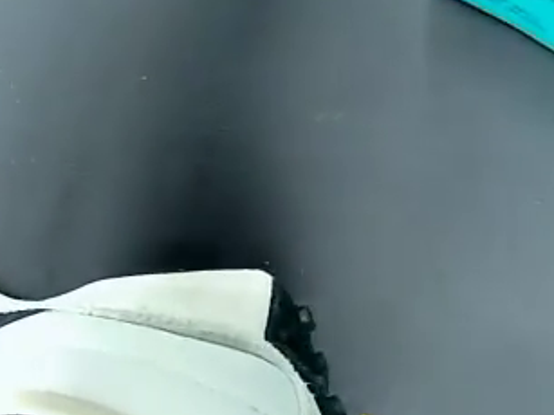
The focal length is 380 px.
the spot at pixel (549, 385) distance from lens ... 17.8 centimeters
the spot at pixel (163, 412) distance from lens ... 6.4 centimeters
the spot at pixel (334, 116) distance from lens ... 16.5 centimeters
